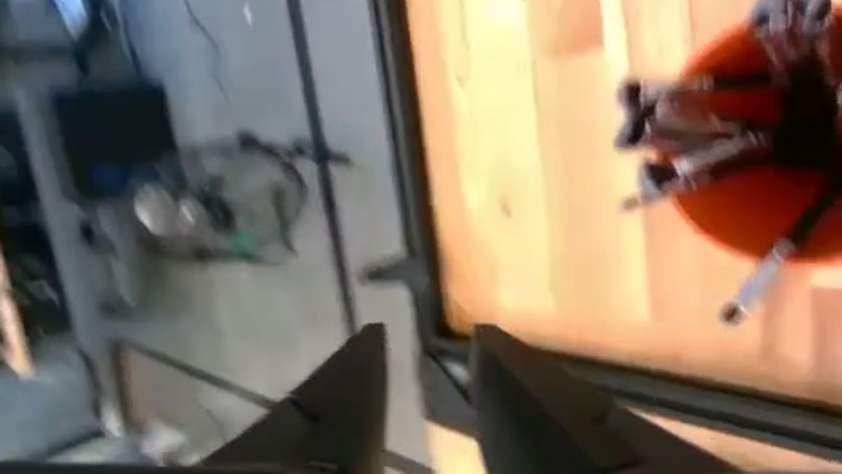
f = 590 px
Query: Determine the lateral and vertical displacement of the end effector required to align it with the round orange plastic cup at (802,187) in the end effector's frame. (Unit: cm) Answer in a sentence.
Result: The gripper is lined up with the round orange plastic cup at (802,187) once it moves 14.0 centimetres right and 0.6 centimetres up.
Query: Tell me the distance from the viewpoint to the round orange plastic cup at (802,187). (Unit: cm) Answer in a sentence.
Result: The camera sees the round orange plastic cup at (802,187) at a depth of 20.3 centimetres.
